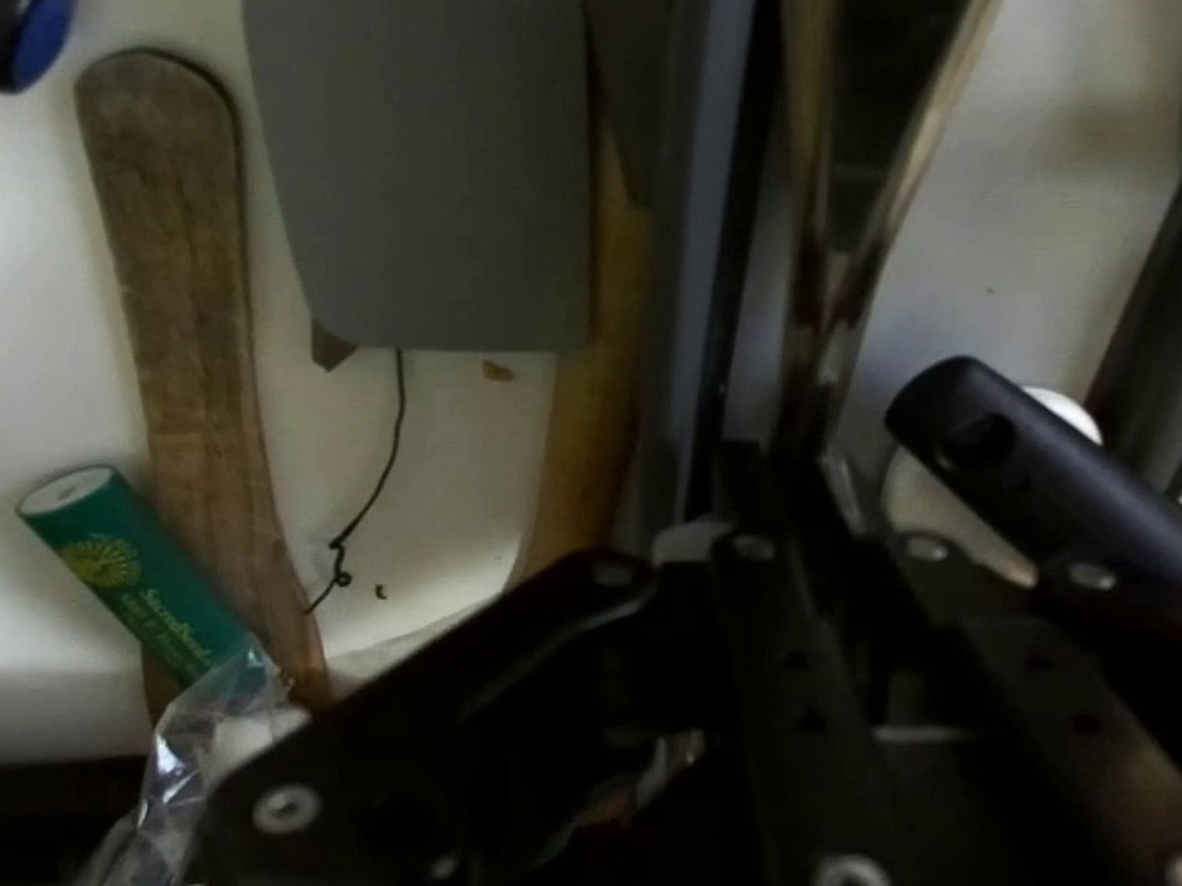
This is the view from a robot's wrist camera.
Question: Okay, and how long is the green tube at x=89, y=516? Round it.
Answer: 6 centimeters

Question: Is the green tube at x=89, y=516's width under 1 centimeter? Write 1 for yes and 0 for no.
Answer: 0

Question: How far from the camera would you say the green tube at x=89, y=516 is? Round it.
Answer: 21 centimeters

